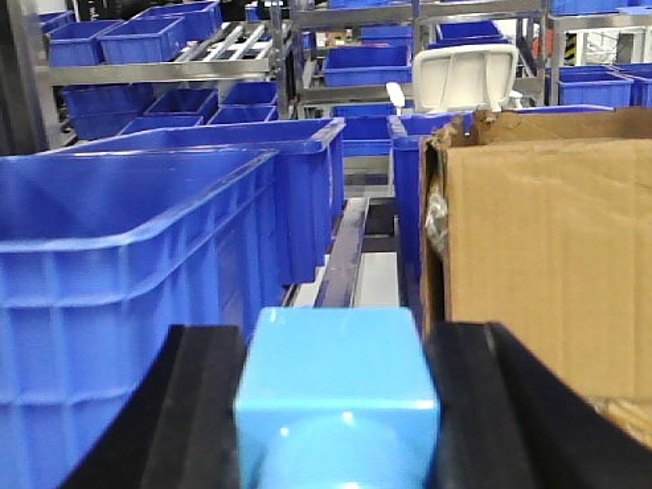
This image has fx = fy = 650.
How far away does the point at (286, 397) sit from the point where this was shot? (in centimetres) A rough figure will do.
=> 9 centimetres
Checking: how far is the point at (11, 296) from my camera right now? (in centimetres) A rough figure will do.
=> 32 centimetres
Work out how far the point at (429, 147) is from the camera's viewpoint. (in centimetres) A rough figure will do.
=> 42 centimetres
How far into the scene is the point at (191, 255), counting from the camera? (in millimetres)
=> 405 millimetres
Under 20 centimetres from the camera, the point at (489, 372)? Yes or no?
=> yes
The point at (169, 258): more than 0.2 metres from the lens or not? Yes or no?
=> yes
